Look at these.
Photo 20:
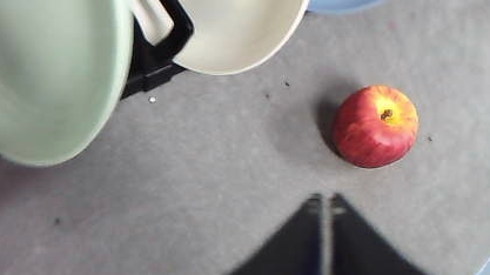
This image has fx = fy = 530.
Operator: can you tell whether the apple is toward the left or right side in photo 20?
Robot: right
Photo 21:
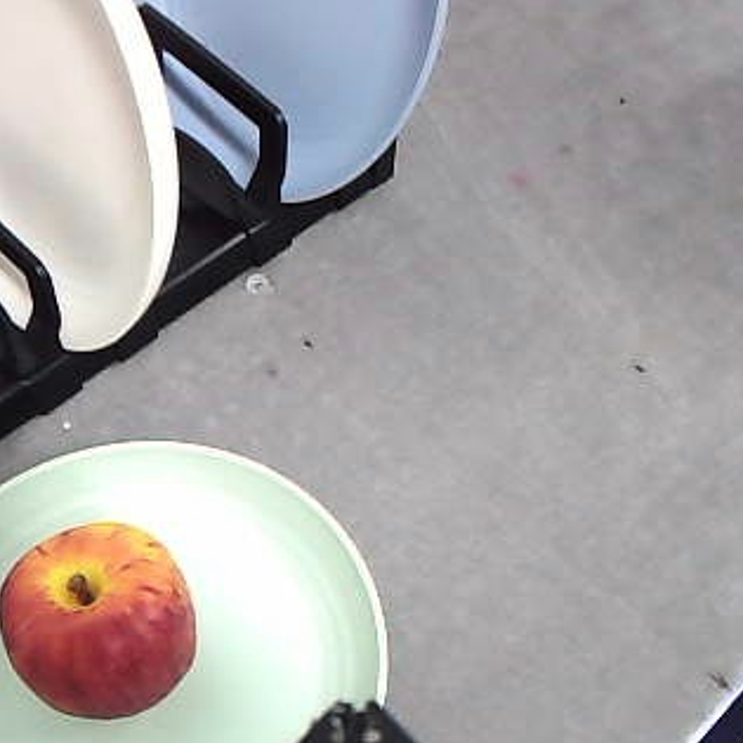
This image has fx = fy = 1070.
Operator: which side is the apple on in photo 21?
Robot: left
